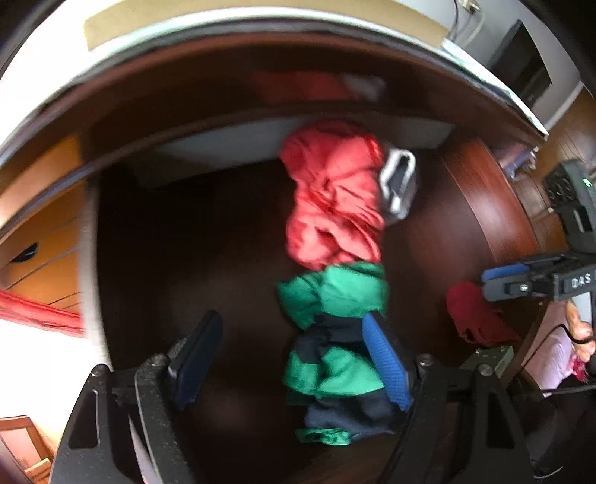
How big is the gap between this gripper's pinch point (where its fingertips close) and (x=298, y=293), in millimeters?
30

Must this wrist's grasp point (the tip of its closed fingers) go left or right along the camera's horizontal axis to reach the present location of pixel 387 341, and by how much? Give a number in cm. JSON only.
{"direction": "right", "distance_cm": 4.1}

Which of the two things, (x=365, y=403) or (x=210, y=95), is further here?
(x=365, y=403)

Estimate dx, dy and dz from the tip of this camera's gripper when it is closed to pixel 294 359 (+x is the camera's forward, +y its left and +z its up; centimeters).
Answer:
(0.6, -0.2, -3.3)

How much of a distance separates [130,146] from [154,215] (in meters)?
0.100

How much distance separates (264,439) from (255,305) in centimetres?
11.1

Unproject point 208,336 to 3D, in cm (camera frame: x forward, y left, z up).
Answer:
(9.2, 3.7, -3.6)

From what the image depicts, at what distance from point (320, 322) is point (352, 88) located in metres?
0.144

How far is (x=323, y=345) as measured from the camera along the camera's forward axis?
0.439 ft

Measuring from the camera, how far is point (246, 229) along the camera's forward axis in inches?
7.33

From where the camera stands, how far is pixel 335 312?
0.461ft

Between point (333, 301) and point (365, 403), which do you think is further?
point (333, 301)

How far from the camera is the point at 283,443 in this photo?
0.436 ft

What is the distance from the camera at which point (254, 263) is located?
0.584 feet

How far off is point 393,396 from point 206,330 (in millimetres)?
83

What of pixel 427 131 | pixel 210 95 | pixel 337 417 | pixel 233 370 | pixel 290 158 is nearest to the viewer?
pixel 210 95

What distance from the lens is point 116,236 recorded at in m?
0.117

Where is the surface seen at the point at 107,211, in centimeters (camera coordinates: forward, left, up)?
(10.9, 11.8, 2.8)

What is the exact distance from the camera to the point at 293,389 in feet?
0.460

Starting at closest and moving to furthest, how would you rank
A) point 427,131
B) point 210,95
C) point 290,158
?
point 210,95 < point 290,158 < point 427,131

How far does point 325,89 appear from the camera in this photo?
0.093m

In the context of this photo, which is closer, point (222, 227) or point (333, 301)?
point (333, 301)

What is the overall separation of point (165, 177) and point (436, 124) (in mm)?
316

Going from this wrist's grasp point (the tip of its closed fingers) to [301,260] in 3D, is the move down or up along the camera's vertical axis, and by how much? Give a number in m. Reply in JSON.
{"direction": "up", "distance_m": 0.031}

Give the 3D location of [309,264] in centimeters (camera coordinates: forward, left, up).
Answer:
(17.6, -1.4, -0.8)

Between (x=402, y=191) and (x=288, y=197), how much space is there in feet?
0.333

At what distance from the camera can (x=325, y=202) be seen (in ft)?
0.543
